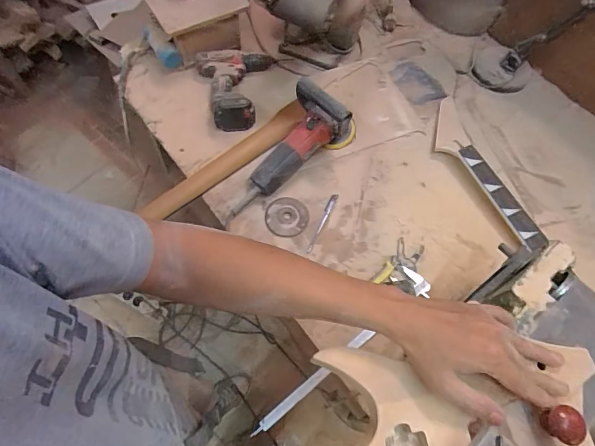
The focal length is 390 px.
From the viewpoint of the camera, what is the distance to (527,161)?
2.850ft

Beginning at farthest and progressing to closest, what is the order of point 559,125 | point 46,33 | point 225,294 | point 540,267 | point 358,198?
point 46,33
point 559,125
point 358,198
point 540,267
point 225,294

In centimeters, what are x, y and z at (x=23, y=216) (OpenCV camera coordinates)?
(-19.3, -0.5, 27.2)

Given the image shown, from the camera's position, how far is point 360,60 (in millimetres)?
986

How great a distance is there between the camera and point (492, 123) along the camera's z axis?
0.92 metres

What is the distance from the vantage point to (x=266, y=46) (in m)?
1.03

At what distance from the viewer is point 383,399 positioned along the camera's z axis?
0.38 metres

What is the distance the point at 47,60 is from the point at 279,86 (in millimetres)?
1330

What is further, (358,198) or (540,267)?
(358,198)

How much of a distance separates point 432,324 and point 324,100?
0.50 metres

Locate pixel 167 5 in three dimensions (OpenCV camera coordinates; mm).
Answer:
(-289, -482, 860)

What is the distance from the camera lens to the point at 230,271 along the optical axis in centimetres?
37.3

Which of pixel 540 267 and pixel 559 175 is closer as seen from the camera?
pixel 540 267

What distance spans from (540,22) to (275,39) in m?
0.66

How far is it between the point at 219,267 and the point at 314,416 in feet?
3.52

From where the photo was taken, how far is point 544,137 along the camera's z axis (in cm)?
89.8

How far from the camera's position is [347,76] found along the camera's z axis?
0.96 metres

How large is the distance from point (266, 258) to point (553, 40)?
890mm

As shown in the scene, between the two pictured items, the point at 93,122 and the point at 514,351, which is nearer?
the point at 514,351

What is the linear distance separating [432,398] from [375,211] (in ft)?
1.56

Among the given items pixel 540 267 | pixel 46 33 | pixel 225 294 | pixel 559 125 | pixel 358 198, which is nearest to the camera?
pixel 225 294

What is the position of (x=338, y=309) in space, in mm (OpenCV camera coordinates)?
(40, 85, 380)

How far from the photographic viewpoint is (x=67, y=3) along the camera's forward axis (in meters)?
1.59
